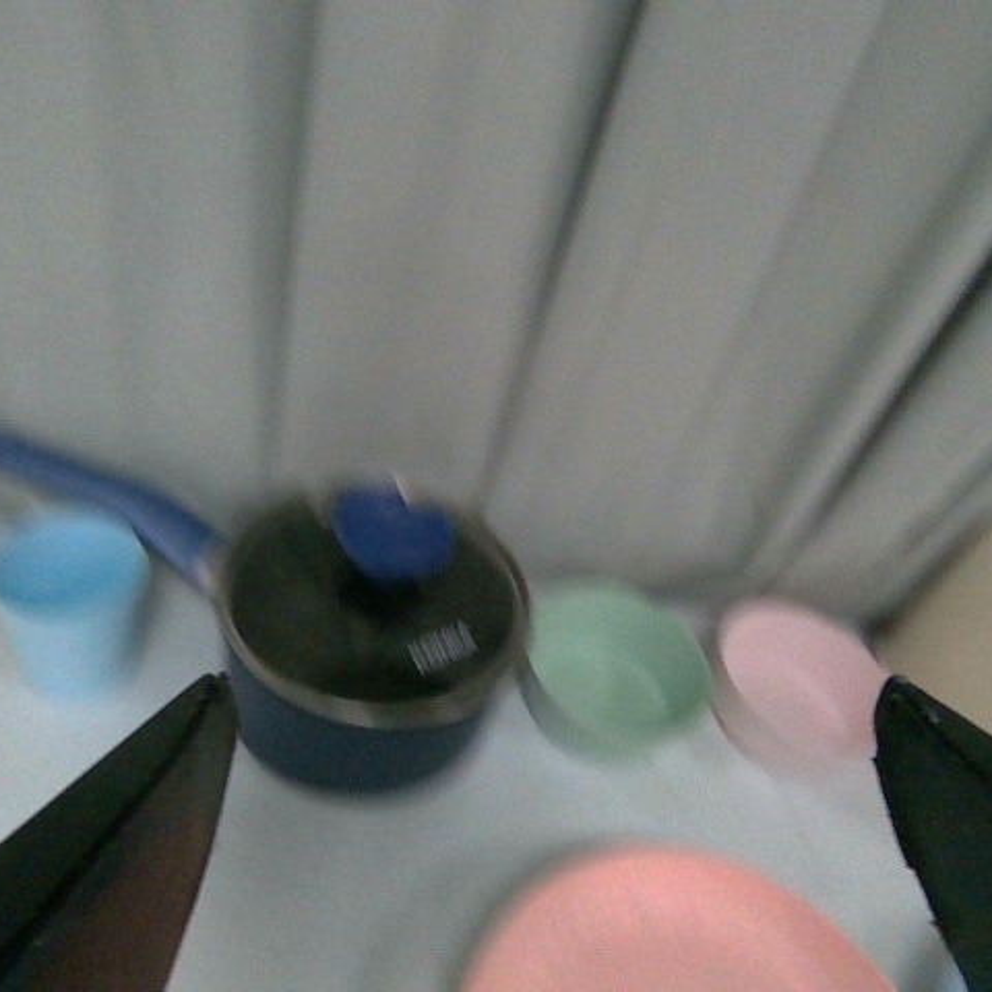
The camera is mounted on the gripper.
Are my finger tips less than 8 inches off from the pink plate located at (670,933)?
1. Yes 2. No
2
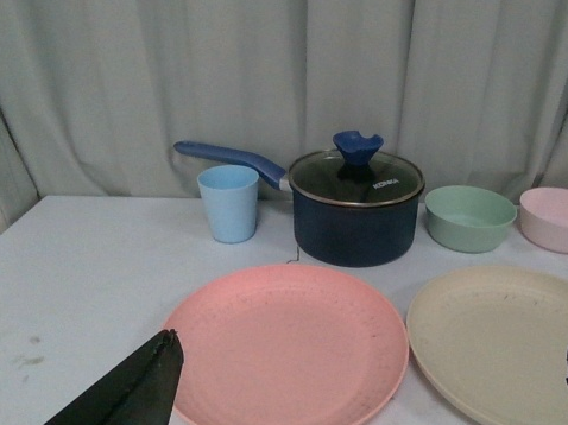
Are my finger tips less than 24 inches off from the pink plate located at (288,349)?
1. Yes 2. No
1
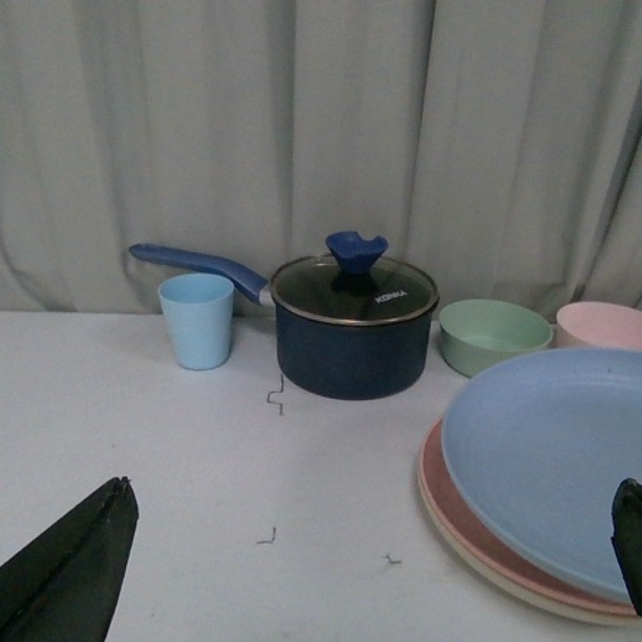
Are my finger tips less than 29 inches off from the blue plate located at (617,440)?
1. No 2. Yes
2
